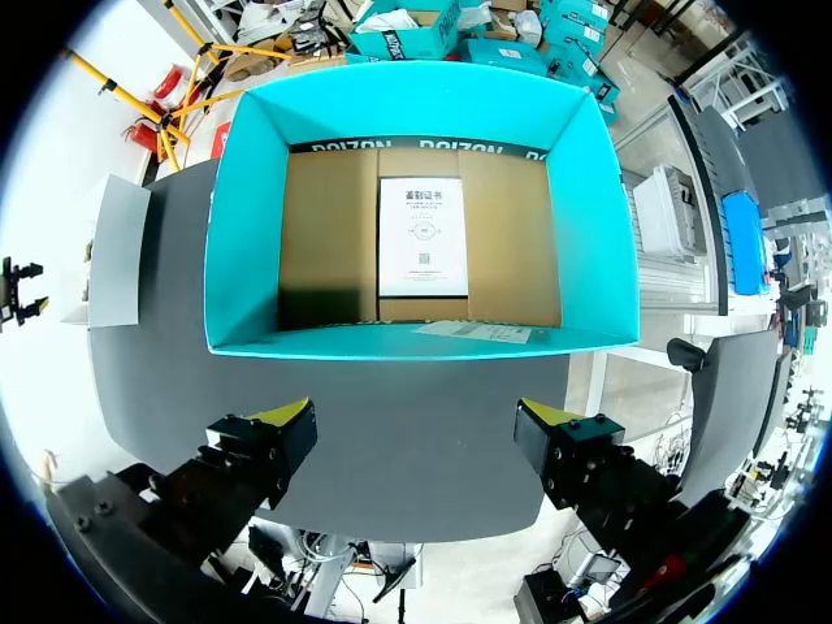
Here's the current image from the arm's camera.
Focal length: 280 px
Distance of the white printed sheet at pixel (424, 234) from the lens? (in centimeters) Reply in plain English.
Measured from the camera, the white printed sheet at pixel (424, 234) is 34.8 cm away.

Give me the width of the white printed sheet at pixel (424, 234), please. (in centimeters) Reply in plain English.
The real-world width of the white printed sheet at pixel (424, 234) is close to 11.2 cm.

